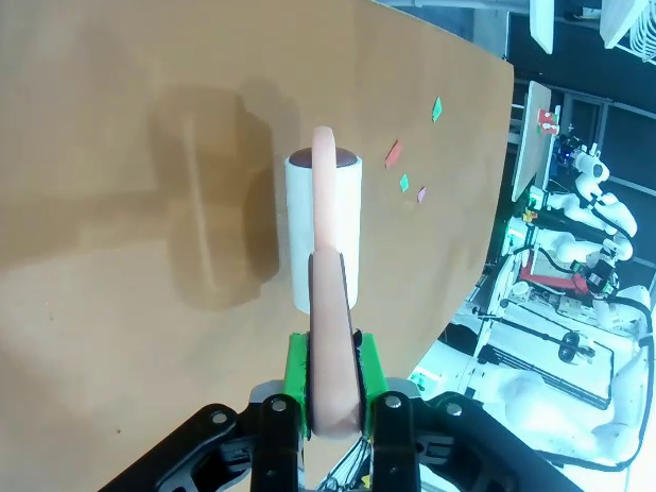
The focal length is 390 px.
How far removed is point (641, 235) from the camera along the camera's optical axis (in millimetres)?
3592

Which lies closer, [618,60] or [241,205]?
[241,205]

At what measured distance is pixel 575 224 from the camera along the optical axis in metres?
2.291

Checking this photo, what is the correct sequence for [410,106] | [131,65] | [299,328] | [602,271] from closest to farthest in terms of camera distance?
[131,65], [299,328], [410,106], [602,271]

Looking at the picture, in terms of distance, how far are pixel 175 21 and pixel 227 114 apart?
0.063m

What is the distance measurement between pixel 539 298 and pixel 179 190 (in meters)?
5.249

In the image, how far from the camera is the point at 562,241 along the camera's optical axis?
5.581 ft

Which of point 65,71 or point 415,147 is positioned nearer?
point 65,71

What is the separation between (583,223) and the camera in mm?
2243

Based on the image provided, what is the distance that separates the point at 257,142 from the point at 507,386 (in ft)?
3.120

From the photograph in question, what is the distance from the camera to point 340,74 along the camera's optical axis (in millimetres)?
279

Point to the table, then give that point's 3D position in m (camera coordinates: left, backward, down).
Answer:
(118, 206), at (0.102, -0.168, -0.020)

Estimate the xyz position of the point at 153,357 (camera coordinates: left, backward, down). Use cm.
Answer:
(10.5, -20.8, 6.6)

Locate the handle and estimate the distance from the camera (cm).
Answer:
[332,367], 12.1 cm

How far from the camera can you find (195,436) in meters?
0.087

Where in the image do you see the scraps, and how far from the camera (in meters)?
(392, 154), 0.380 meters

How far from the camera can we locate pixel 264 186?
0.822ft

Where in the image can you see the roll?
(346,227)

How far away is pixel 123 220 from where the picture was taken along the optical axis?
172mm

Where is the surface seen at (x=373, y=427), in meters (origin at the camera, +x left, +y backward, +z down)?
(-0.012, -0.096, 0.049)
